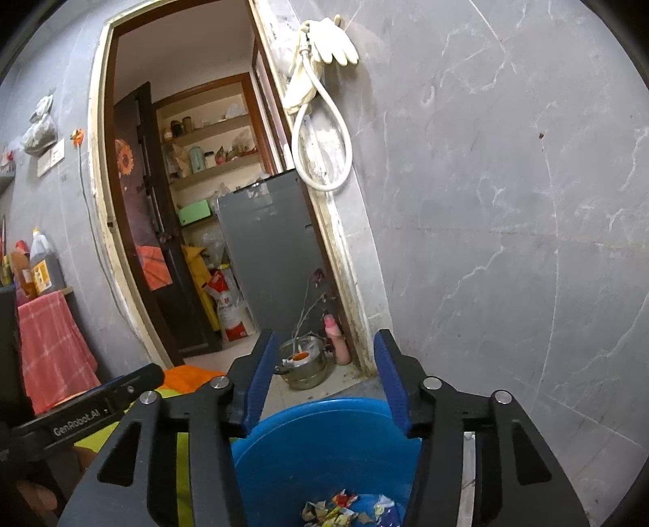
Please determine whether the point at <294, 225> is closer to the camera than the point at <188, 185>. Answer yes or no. yes
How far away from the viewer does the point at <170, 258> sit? 134.3 cm
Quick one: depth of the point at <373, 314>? 86.2 cm
